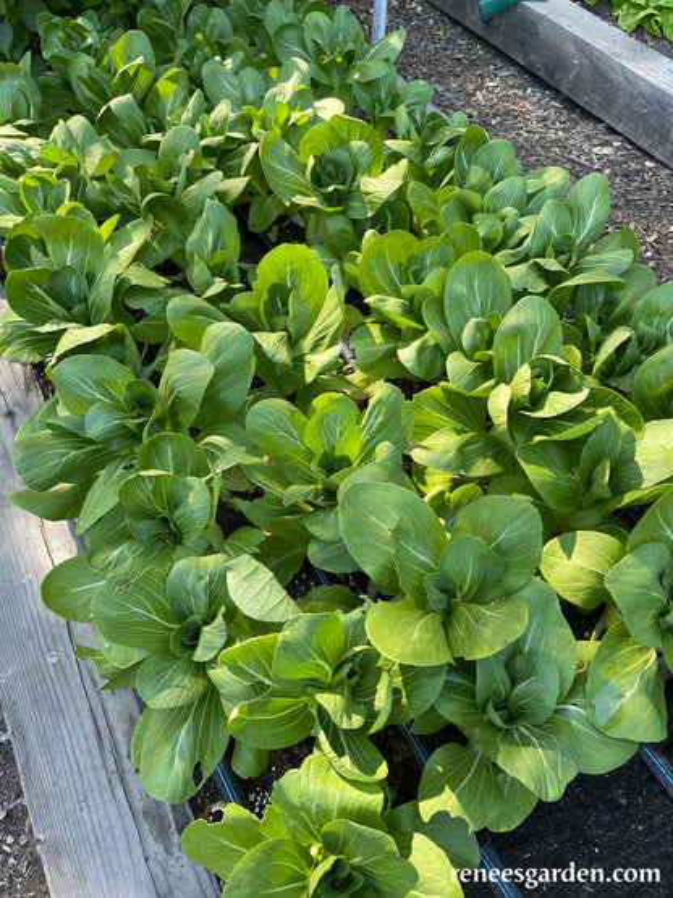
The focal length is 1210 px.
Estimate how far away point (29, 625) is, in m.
1.600
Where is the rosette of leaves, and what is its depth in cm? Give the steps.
Position in the image: (516, 727)
Opposite edges: (471, 824), (568, 626)
Apparent size = √((568 − 471)² + (824 − 626)²) = 220 px
Physical size ≈ 22.8 cm
Depth = focal length × physical size / apparent size = 1210 × 22.8 / 220 = 125.4 cm
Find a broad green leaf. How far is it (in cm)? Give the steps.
Position in the image: (626, 690)
Opposite edges: (612, 626), (639, 740)
Apparent size = √((639 − 612)² + (740 − 626)²) = 117 px
Physical size ≈ 12.1 cm
Depth = focal length × physical size / apparent size = 1210 × 12.1 / 117 = 125.1 cm
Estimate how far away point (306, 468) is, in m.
1.402
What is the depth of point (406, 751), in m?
1.416
